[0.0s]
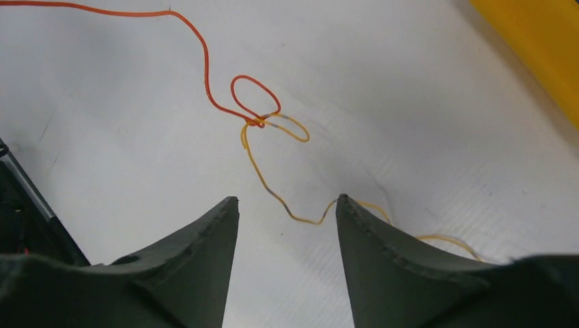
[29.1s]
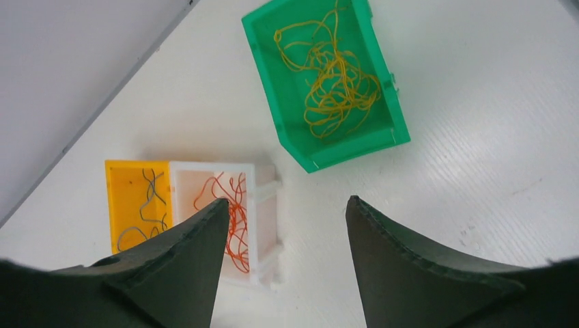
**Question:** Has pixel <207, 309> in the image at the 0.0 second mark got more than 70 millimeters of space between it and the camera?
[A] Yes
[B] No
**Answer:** [A] Yes

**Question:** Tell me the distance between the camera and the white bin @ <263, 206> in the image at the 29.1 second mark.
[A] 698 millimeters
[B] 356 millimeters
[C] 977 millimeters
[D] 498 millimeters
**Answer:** [B] 356 millimeters

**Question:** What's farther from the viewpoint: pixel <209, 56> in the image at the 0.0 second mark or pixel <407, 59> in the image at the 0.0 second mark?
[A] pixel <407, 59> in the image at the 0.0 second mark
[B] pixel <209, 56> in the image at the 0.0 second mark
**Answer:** [B] pixel <209, 56> in the image at the 0.0 second mark

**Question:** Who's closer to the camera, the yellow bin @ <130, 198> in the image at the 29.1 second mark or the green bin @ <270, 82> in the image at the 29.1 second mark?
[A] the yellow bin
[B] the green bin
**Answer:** [B] the green bin

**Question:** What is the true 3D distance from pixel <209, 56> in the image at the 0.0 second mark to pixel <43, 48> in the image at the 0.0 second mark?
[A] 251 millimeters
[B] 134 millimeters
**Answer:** [A] 251 millimeters

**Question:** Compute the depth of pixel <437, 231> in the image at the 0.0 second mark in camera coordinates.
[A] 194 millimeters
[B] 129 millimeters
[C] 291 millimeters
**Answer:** [A] 194 millimeters

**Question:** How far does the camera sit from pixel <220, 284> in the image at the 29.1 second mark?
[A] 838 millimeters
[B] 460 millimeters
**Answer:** [B] 460 millimeters

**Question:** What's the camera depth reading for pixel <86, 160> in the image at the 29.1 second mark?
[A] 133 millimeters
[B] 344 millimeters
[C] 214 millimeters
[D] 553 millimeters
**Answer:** [D] 553 millimeters

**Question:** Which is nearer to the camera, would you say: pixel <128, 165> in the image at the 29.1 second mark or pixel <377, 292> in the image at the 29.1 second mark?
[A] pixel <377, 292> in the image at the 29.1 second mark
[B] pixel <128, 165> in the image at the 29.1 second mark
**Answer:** [A] pixel <377, 292> in the image at the 29.1 second mark

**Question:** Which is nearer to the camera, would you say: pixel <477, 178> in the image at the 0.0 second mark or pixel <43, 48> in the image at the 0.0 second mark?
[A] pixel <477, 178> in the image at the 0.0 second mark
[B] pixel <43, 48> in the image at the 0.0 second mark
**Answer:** [A] pixel <477, 178> in the image at the 0.0 second mark

